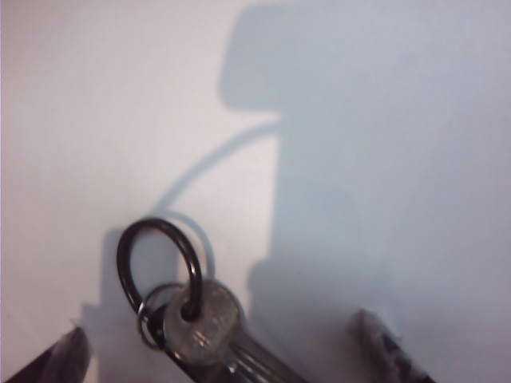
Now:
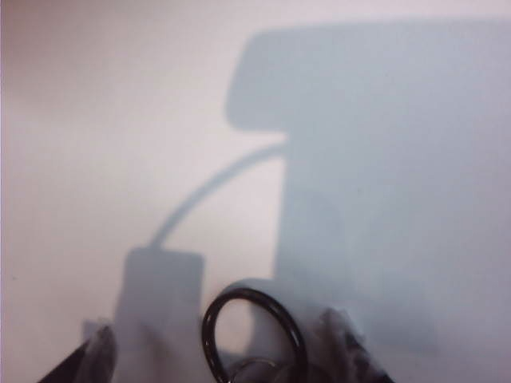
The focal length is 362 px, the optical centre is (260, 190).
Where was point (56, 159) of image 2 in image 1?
[9, 135]
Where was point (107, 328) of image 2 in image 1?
on the gripper
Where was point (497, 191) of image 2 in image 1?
[360, 133]
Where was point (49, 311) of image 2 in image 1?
[12, 271]
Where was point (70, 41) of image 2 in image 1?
[17, 31]
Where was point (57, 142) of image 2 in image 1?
[9, 121]
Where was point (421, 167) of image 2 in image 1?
[303, 119]
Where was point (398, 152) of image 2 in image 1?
[284, 107]
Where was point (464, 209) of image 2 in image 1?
[337, 150]
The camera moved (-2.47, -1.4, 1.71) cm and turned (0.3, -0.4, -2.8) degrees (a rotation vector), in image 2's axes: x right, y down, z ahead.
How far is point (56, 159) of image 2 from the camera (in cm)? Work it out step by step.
Match in image 1: (9, 135)
Lens distortion: small
Without the rotation = (9, 135) rotated by (-0.3, 0.4, 2.8) degrees = (16, 125)
Shift in x = 16 - 56 = -40 px
Pixels from centre = 16 - 260 = -244 px
Depth = (focal length · move right - pixels from centre · move ahead) / shift = (362 · (-2.47) - (-244) · 1.71) / (-40) = (-894.14 - (-417.24)) / (-40) = -476.9 / (-40) = 11.9 cm
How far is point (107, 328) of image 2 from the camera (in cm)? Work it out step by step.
Match in image 1: it moves with the camera, so can't triangulate
Depth ≈ 9.0 cm
